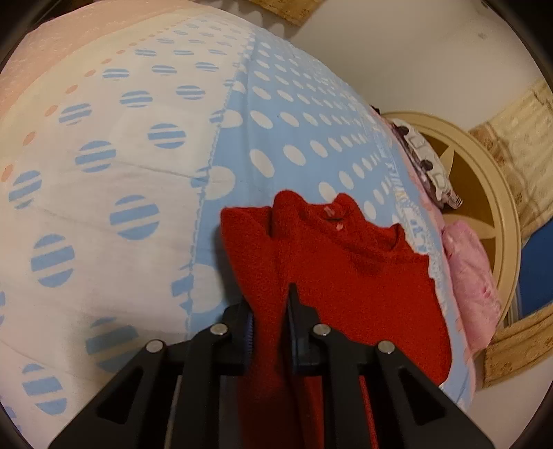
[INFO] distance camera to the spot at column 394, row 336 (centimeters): 18.1
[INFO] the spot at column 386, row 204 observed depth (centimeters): 32.7
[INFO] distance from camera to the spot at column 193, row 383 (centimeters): 4.9
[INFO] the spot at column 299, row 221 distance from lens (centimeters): 15.4
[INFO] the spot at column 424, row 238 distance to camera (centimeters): 44.1
